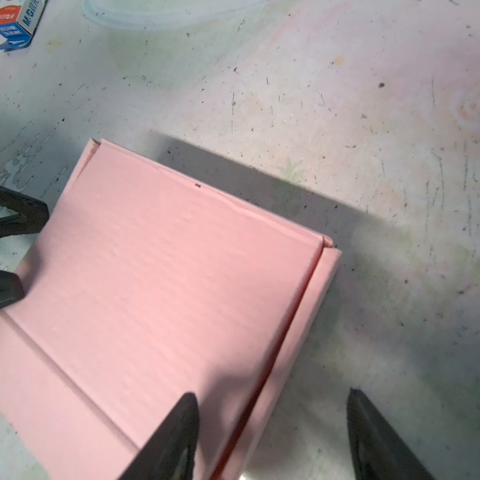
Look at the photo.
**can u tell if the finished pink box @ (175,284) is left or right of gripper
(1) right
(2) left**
(2) left

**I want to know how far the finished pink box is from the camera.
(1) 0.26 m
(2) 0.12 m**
(2) 0.12 m

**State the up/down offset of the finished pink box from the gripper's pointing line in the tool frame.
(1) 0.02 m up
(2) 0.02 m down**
(1) 0.02 m up

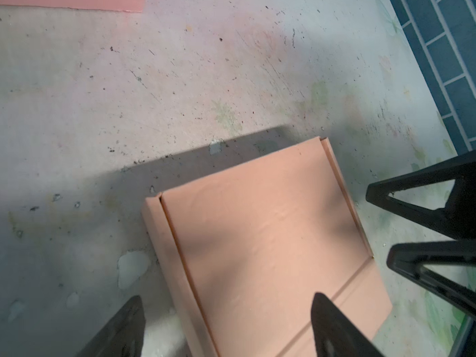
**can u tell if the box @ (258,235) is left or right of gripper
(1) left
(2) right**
(2) right

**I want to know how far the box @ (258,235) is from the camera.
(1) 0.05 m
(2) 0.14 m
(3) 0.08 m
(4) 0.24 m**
(2) 0.14 m

